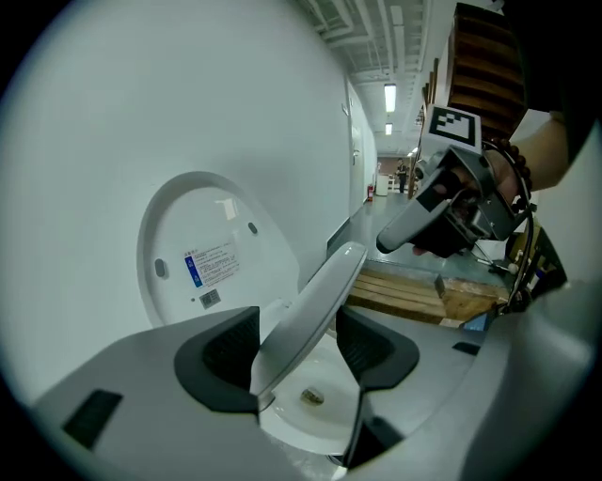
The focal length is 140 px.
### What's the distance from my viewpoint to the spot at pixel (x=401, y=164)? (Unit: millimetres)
around 3994 mm

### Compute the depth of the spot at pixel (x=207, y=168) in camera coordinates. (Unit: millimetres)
around 347 mm

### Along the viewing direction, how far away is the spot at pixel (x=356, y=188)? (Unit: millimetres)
around 2070 mm

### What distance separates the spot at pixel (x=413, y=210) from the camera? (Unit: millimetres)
around 116 mm

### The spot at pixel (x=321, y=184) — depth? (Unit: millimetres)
around 1022 mm

